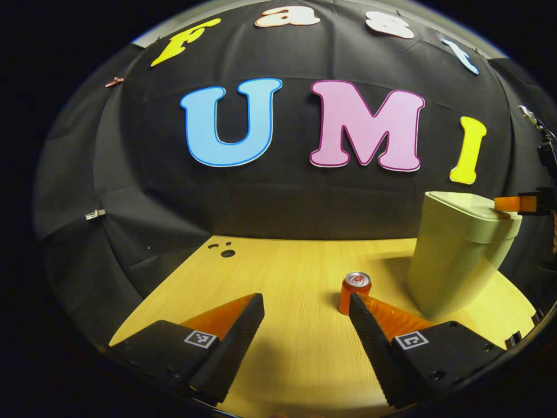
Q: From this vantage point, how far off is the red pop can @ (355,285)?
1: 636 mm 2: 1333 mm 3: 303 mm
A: 3
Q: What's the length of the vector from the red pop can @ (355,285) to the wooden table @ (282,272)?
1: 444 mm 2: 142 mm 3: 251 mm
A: 3
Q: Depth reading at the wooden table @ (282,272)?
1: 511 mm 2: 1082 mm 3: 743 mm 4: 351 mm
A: 1
